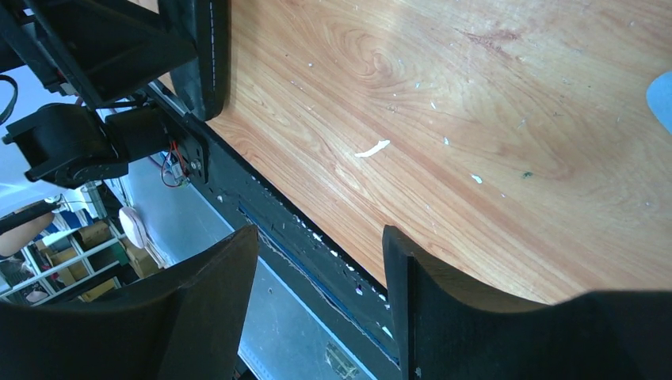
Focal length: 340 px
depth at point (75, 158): 35.5 cm.
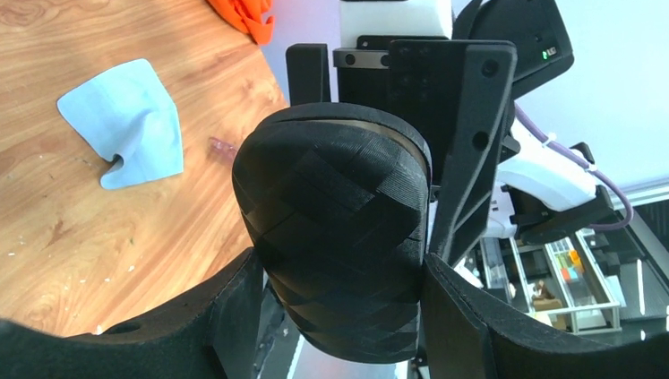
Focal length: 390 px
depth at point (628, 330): 379.3 cm.
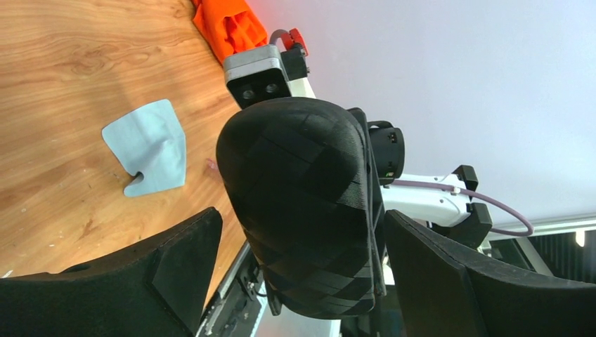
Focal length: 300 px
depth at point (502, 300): 5.8 cm.
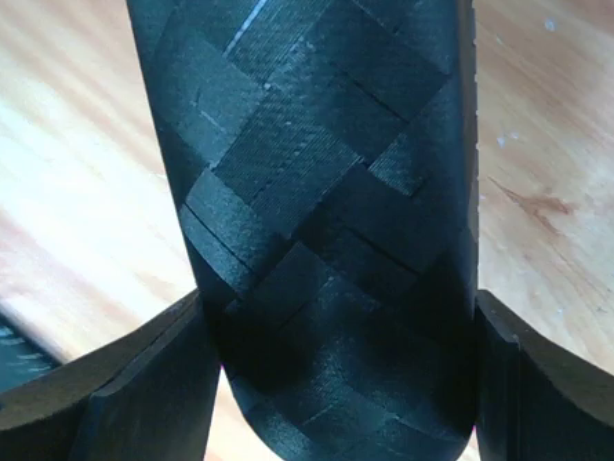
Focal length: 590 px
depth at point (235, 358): 13.0 cm.
